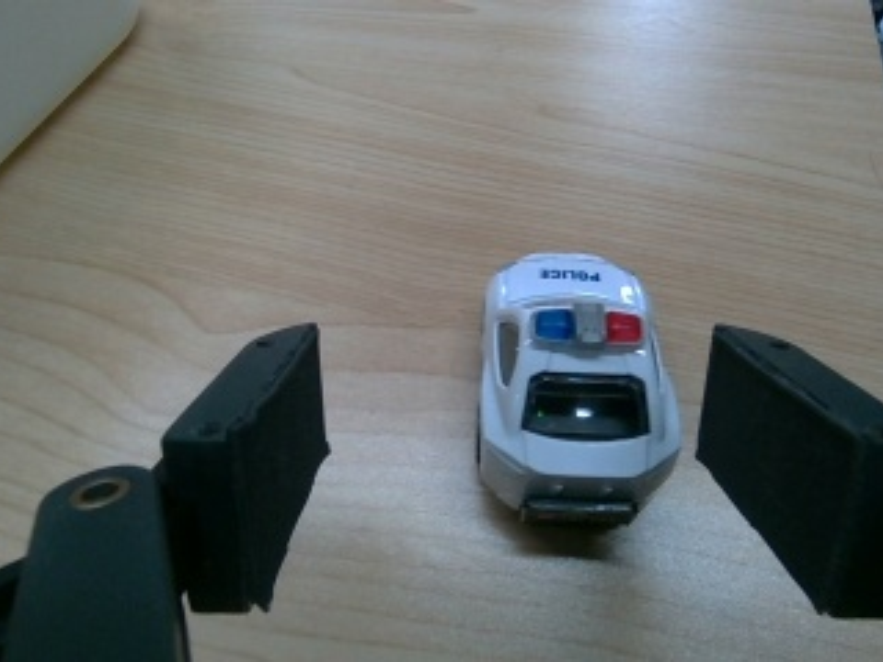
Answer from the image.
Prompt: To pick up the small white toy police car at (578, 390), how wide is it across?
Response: 3.7 cm

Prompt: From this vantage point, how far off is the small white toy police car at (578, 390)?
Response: 11.5 cm

